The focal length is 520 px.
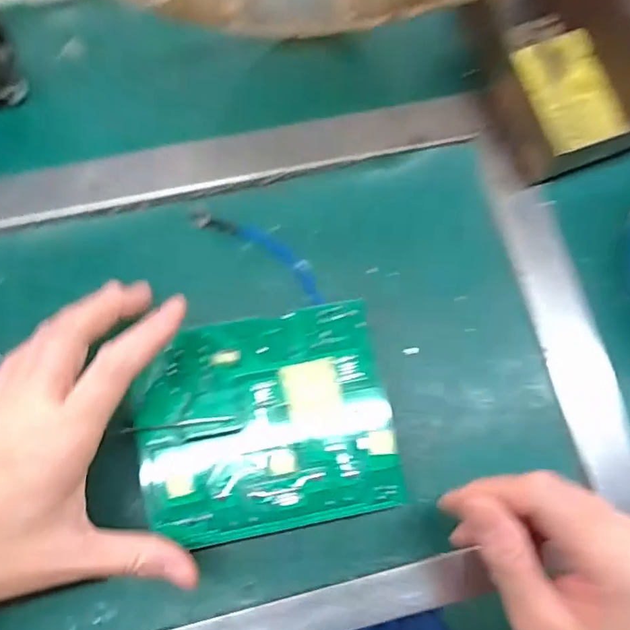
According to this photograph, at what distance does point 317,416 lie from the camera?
270mm

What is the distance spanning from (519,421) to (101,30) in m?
0.361

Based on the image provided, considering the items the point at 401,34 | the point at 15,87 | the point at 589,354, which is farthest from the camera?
the point at 401,34

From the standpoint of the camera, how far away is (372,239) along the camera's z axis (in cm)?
33.2

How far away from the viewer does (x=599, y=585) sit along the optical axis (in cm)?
18.7

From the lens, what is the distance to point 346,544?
26.7cm

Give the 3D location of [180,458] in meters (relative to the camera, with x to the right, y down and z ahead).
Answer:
(-0.069, 0.076, 0.258)

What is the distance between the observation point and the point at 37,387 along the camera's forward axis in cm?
22.4

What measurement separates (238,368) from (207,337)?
2.3cm

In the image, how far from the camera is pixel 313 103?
38.7cm

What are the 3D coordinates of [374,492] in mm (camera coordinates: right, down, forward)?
(31, 93, 258)

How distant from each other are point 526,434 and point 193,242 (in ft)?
0.744

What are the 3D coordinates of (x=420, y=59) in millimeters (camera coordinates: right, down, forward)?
(69, -164, 376)

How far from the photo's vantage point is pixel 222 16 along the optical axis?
334 mm

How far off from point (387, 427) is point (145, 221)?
0.619ft

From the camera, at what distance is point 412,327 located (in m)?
0.313

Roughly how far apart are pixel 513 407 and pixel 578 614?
0.417 feet

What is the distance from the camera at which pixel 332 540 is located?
0.266 metres

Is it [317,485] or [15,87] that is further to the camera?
[15,87]

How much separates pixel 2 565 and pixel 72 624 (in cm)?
8.4

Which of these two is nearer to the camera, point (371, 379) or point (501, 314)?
point (371, 379)

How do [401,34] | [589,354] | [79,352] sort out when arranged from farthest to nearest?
[401,34]
[589,354]
[79,352]
